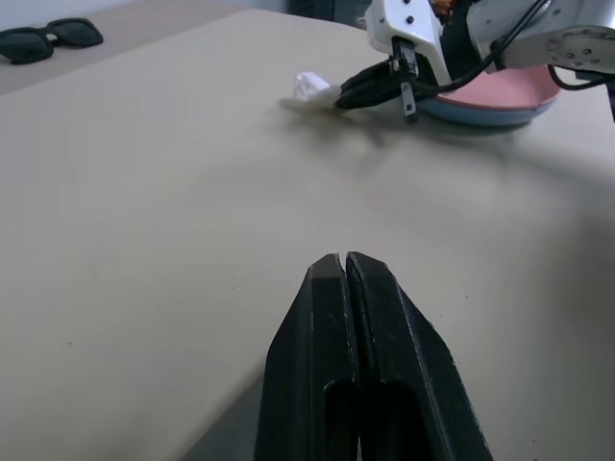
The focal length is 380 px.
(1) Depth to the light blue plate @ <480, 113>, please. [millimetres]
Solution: 372 millimetres
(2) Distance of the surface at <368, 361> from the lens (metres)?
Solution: 0.062 metres
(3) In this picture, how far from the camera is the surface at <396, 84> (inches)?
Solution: 13.2 inches
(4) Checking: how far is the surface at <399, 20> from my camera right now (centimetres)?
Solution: 28.1 centimetres
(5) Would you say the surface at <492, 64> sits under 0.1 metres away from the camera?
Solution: no
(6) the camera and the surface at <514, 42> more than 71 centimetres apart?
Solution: no
